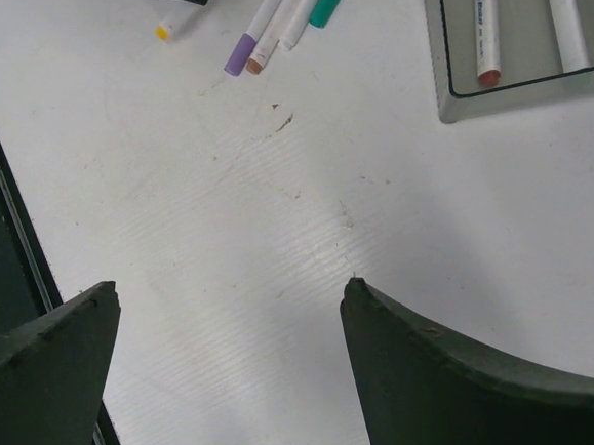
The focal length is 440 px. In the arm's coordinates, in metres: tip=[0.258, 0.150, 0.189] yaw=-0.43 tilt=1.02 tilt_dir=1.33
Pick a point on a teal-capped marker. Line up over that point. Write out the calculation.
Teal-capped marker: at (321, 11)
Where the gripper would land: (305, 290)
Gap right in the picture ~ 0.019 m
Gap up in the picture ~ 0.204 m
Picture right, in the arm's axes = (cos(yaw), sin(yaw)) = (cos(-0.43), sin(-0.43)) = (0.909, -0.417)
Picture up, in the arm's axes = (-sin(yaw), cos(yaw)) = (0.417, 0.909)
Move = gap right * picture right + gap up * picture up = 0.019 * (0.909, -0.417) + 0.204 * (0.417, 0.909) = (0.102, 0.178) m
Goal = tip + move = (0.258, 0.150) + (0.102, 0.178) = (0.360, 0.328) m
Distance to move = sqrt(0.102**2 + 0.178**2) = 0.205 m
Lined up before moving (within 0.02 m)? 0.205 >= 0.02, so no
